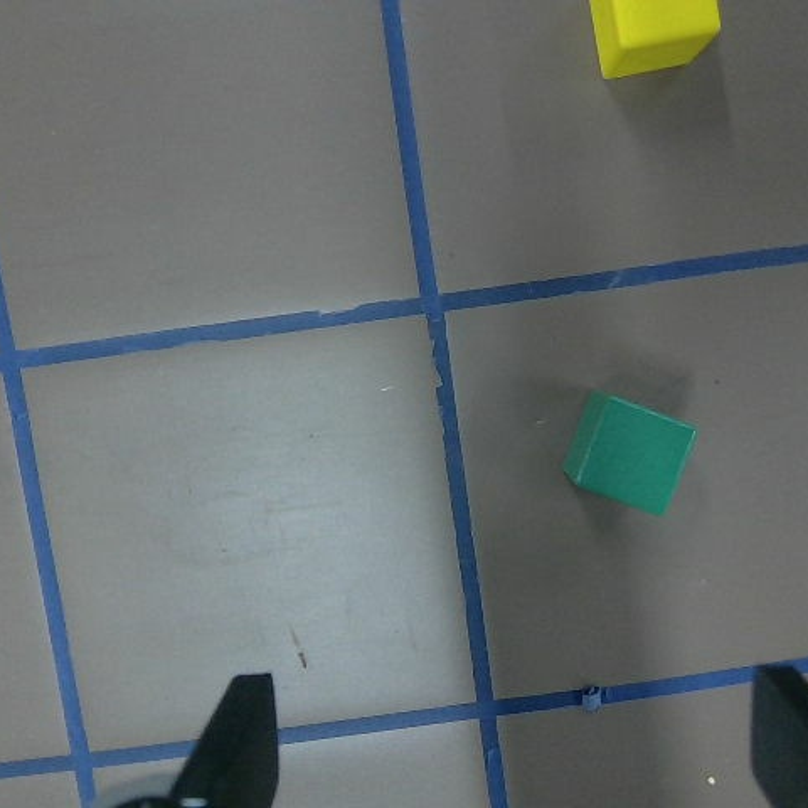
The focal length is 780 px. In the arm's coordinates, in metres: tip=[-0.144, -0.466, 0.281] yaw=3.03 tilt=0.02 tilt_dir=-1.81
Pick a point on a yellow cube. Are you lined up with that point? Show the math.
Yellow cube: pixel (642, 34)
Spot straight below the gripper: (468, 462)
Gap right in the picture: about 0.085 m
Gap up in the picture: about 0.217 m
Picture right, in the arm's axes = (cos(yaw), sin(yaw)) = (cos(3.03), sin(3.03)) = (-0.994, 0.111)
Picture up, in the arm's axes = (-sin(yaw), cos(yaw)) = (-0.111, -0.994)
Move = gap right * picture right + gap up * picture up = 0.085 * (-0.994, 0.111) + 0.217 * (-0.111, -0.994) = (-0.109, -0.206) m
New position = tip + move = (-0.144, -0.466) + (-0.109, -0.206) = (-0.253, -0.672) m
Length of the move = sqrt((-0.109)^2 + (-0.206)^2) = 0.233 m
Lined up (within 0.02 m)? 0.233 >= 0.02, so no
